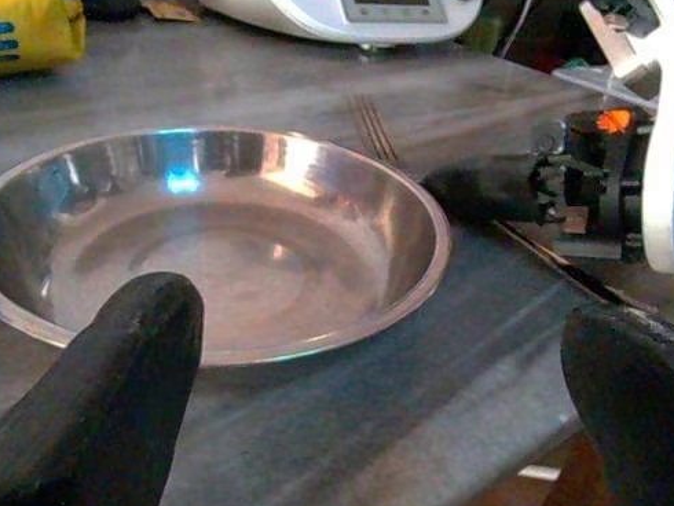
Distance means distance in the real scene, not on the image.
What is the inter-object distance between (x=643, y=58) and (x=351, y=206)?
0.127m

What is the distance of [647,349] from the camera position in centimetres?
7.7

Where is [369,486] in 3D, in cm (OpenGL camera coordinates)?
(0.8, -6.0, -14.1)

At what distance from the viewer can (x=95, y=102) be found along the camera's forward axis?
361 mm

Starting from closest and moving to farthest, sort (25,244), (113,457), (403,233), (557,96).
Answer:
(113,457)
(25,244)
(403,233)
(557,96)

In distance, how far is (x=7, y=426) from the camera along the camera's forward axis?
60mm

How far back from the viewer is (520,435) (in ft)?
0.531

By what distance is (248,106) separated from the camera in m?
0.387

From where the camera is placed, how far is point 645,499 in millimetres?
74

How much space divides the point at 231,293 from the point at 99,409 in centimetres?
14.1

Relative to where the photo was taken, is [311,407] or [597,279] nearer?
[311,407]

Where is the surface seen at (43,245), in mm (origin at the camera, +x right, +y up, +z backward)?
(-100, 2, -192)

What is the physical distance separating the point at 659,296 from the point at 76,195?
23.8 centimetres

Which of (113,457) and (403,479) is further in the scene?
(403,479)

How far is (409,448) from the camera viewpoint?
15.2cm

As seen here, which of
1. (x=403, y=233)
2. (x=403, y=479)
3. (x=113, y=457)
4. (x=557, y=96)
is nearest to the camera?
(x=113, y=457)

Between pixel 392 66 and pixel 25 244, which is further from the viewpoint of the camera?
pixel 392 66

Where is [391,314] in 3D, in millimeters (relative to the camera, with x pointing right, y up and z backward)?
(15, -17, -156)

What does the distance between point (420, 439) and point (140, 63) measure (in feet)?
1.309

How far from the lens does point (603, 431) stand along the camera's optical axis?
3.37 inches

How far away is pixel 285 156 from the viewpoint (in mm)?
256

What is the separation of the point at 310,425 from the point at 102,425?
9.9 centimetres

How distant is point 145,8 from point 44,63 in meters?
0.269
